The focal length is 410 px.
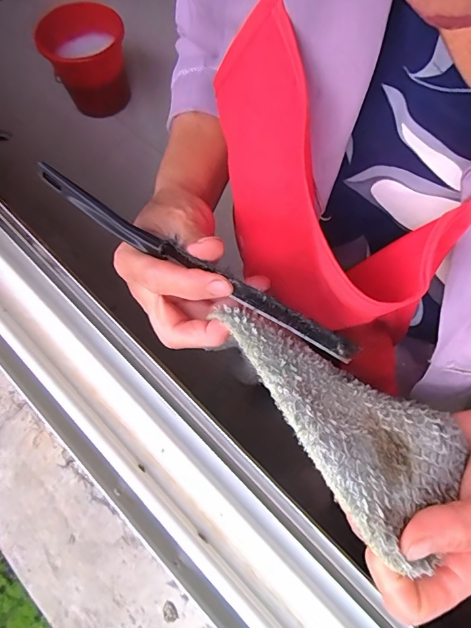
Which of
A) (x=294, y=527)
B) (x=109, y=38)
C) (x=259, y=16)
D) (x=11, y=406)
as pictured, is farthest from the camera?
(x=109, y=38)

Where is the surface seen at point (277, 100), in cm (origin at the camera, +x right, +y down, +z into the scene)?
(2.4, -12.0, 23.2)

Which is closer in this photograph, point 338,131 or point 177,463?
point 338,131

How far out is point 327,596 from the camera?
0.250 meters

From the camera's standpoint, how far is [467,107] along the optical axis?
179 mm

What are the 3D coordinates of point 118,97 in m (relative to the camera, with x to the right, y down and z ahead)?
(-0.468, -0.866, 1.649)

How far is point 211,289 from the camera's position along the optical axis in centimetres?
22.4

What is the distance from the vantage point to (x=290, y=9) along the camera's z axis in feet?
0.640

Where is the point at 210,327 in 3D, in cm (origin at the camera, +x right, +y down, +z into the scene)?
(-1.5, 0.8, 24.8)

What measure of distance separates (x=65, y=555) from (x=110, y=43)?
1619 mm

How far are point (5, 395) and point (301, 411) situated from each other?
22.1 centimetres

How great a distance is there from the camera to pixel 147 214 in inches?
10.75

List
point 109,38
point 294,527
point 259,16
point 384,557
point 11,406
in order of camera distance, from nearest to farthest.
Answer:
point 384,557 < point 259,16 < point 294,527 < point 11,406 < point 109,38

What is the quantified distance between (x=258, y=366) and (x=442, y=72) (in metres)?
0.159

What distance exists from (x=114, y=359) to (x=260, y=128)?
189 mm

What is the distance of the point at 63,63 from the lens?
58.52 inches

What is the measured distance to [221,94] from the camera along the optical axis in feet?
0.895

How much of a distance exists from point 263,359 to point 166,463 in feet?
0.365

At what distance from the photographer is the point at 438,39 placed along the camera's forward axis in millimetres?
168

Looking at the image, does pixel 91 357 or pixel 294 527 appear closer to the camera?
pixel 294 527

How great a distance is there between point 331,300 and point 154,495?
6.79 inches

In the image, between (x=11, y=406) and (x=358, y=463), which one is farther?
(x=11, y=406)

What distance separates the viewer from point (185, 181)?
31.0cm
